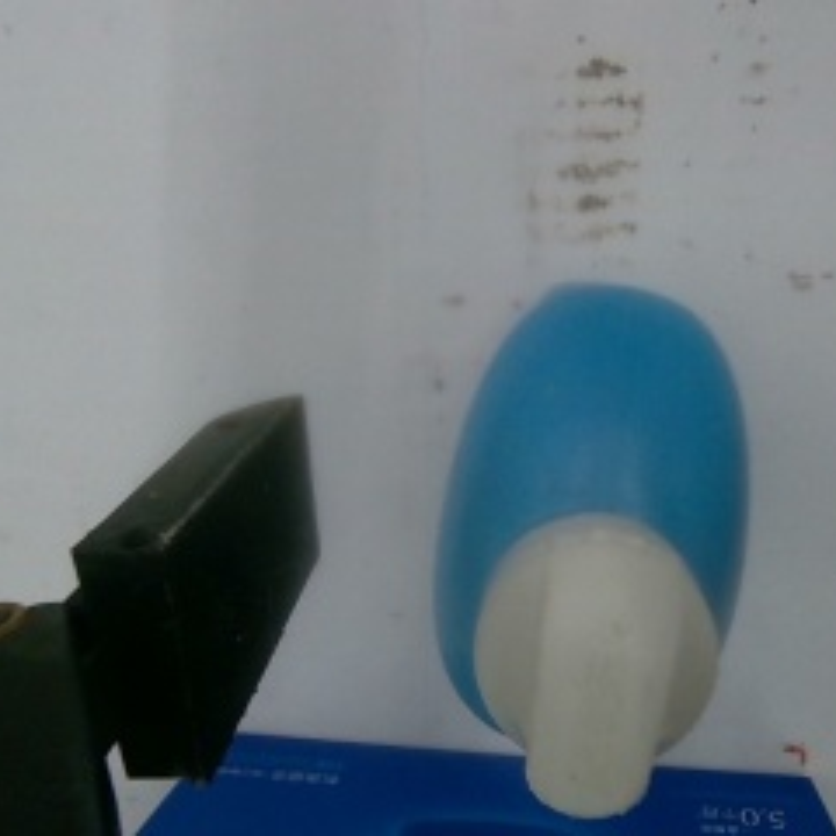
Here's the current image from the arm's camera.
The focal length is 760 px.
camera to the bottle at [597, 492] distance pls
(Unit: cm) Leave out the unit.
11.4
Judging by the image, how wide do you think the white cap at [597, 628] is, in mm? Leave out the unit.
31
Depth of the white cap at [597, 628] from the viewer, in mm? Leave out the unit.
94
